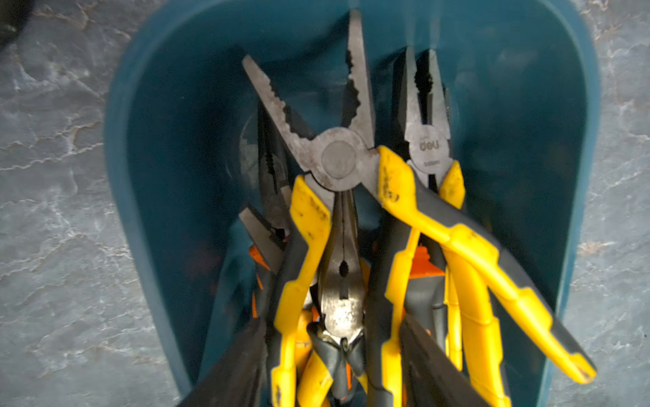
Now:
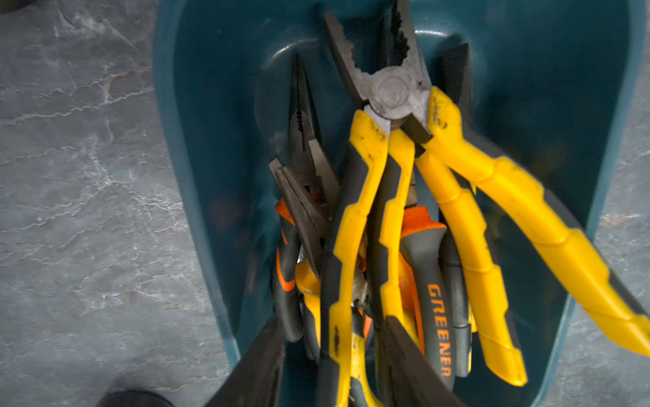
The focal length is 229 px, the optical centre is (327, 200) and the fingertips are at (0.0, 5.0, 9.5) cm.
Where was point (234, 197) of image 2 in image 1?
[205, 245]
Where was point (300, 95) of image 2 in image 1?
[270, 137]
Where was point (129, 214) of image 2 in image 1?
[95, 267]
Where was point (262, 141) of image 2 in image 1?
[237, 187]
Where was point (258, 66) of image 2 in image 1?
[234, 114]
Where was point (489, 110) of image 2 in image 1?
[464, 151]
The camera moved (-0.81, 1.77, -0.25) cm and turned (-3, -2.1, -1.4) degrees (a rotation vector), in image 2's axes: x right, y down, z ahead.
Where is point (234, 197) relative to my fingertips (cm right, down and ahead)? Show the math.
Match in image 1: (205, 245)
Lens distortion: small, but non-square pixels can throw off triangulation
Estimated depth ≈ 10.4 cm
Right of the camera = (x − centre x) × depth ÷ focal length = (234 − 327) × 10.4 ÷ 229 = -4.2 cm
Down from the camera = (y − centre y) × depth ÷ focal length = (197 − 200) × 10.4 ÷ 229 = -0.1 cm
From the fingertips = (right, down, depth) − fingertips = (-4.2, -0.1, 10.4) − (0.0, 5.0, 9.5) = (-4.2, -5.1, 0.9) cm
If I closed now, would that point be between the fingertips? no
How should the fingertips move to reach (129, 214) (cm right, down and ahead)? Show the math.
Match in image 1: (95, 267)
Lens distortion: small, but non-square pixels can throw off triangulation
Estimated depth ≈ 14.4 cm
Right of the camera = (x − centre x) × depth ÷ focal length = (129 − 327) × 14.4 ÷ 229 = -12.5 cm
Down from the camera = (y − centre y) × depth ÷ focal length = (214 − 200) × 14.4 ÷ 229 = 0.9 cm
From the fingertips = (right, down, depth) − fingertips = (-12.5, 0.9, 14.4) − (0.0, 5.0, 9.5) = (-12.5, -4.1, 4.9) cm
If I closed now, would that point be between the fingertips? no
